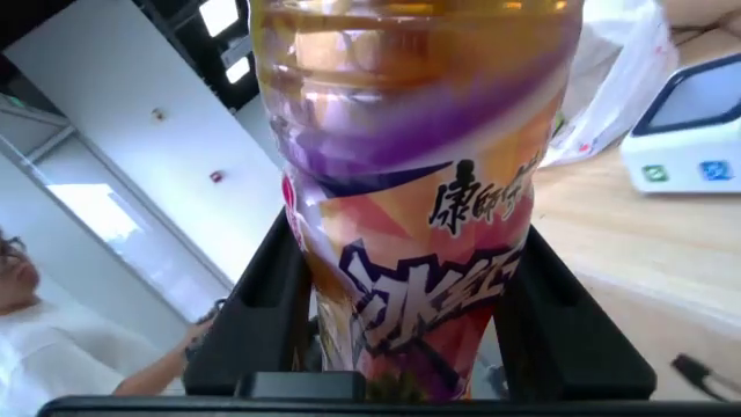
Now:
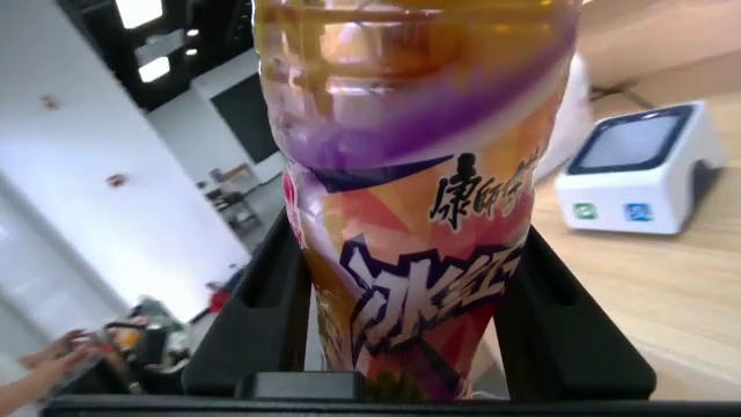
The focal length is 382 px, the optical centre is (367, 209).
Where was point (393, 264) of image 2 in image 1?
moved
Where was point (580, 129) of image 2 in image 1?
[658, 80]
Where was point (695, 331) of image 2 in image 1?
out of view
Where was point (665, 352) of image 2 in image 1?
[733, 316]
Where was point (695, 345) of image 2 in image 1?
out of view
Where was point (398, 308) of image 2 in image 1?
moved
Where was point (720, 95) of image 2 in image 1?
out of view
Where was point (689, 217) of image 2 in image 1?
out of view
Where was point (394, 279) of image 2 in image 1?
moved
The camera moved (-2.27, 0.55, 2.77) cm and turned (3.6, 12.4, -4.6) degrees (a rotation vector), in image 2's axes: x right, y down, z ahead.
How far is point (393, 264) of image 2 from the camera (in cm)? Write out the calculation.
Match in image 1: it moved, so can't triangulate
Depth by eye: about 7.5 cm
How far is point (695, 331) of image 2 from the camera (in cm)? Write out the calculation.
Match in image 1: out of view, so can't triangulate
Depth by eye: about 21.8 cm
